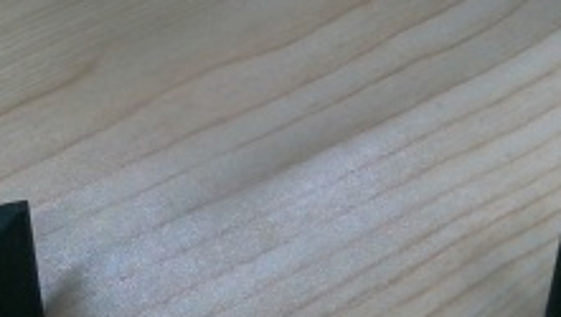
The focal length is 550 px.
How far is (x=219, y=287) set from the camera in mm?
131

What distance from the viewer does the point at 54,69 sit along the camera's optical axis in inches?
6.40

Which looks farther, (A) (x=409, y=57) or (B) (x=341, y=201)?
(A) (x=409, y=57)

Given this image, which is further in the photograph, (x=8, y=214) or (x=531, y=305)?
(x=531, y=305)

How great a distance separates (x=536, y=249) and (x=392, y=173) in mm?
41

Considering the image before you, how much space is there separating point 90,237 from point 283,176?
0.174 ft

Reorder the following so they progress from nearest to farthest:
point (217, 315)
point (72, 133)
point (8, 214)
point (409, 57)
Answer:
point (8, 214) < point (217, 315) < point (72, 133) < point (409, 57)

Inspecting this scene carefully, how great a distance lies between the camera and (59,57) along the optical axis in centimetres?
16.5

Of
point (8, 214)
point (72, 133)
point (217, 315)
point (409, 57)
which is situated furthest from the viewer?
point (409, 57)

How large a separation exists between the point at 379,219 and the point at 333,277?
21 millimetres

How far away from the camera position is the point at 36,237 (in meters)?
0.132

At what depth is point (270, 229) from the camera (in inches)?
5.53

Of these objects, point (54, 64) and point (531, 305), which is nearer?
point (531, 305)

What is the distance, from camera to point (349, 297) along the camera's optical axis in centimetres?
13.3

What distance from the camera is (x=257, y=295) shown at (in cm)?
13.1

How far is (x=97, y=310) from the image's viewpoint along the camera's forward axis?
0.125 m

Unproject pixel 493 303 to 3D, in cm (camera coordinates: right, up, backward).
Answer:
(5.1, -3.5, -13.6)

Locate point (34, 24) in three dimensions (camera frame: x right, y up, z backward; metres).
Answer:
(-0.079, 0.043, -0.171)

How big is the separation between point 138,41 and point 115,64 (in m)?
0.011

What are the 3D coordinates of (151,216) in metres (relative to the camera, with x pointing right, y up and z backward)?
(-0.034, -0.015, -0.139)

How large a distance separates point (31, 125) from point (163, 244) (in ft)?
0.177

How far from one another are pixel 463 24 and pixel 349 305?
0.105 metres

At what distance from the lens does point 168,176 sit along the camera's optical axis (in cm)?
14.6
